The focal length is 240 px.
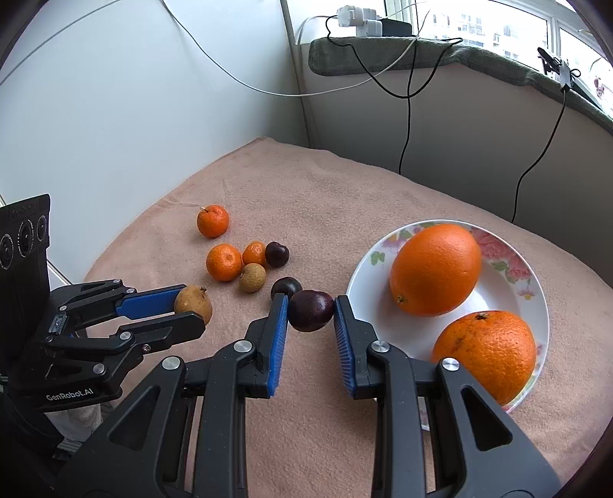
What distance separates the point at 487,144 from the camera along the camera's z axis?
26.9cm

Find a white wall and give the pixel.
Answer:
[115,115]

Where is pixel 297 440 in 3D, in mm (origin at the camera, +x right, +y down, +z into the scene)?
(-7, 137, 120)

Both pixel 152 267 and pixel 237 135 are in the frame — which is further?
pixel 237 135

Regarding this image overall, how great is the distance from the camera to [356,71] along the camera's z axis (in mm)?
346

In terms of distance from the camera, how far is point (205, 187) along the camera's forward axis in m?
0.360

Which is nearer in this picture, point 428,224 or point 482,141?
point 428,224

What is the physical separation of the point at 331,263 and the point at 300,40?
47.9 cm

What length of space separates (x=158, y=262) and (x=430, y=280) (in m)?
0.297

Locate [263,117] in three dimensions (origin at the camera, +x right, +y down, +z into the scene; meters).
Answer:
(-0.092, -0.262, 0.439)

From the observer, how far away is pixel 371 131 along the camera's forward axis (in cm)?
41.9

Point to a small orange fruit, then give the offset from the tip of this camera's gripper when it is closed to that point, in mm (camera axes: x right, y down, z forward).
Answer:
(254,253), offset (-54, -26, 98)

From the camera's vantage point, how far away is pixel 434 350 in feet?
0.397

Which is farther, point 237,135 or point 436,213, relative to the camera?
point 237,135

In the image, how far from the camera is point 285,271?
0.741 feet

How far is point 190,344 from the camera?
0.593 feet

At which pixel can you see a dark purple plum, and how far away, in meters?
(311,309), 0.110 meters

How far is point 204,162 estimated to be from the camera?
38.8cm

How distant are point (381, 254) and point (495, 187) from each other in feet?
0.995

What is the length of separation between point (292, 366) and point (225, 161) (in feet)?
1.237
